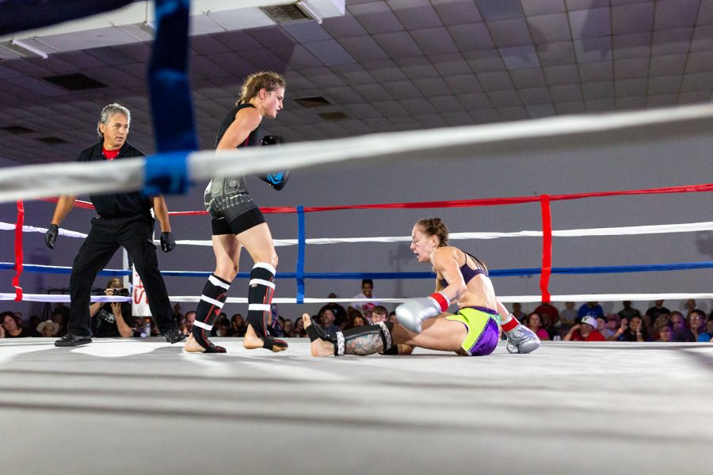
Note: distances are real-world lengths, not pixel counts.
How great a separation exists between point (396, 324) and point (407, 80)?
5.00 m

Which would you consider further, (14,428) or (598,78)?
(598,78)

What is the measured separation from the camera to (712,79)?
6578mm

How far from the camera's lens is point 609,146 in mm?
594

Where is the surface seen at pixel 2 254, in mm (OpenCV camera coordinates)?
(-5190, 250, 9109)

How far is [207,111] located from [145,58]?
1612 millimetres

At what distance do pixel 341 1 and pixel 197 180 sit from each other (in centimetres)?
469

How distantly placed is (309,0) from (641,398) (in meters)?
4.30

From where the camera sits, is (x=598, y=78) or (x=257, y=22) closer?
(x=257, y=22)

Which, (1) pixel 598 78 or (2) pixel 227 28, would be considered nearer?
(2) pixel 227 28

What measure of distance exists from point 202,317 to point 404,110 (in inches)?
227

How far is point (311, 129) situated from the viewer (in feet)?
27.4

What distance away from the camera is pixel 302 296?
348 cm

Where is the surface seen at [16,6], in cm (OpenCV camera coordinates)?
(-67, -45, 121)

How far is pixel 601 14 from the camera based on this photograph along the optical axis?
520 centimetres

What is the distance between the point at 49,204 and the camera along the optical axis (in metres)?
10.1

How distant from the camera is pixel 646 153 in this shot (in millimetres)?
7598

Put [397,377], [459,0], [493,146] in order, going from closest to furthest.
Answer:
[493,146] < [397,377] < [459,0]

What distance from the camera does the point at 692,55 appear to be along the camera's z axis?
19.7ft

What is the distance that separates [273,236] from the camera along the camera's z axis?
8945 mm

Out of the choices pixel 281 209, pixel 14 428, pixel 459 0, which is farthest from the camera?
pixel 459 0

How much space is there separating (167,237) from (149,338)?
46.0 inches

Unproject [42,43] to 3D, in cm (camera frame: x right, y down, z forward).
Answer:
(-285, -176, 563)
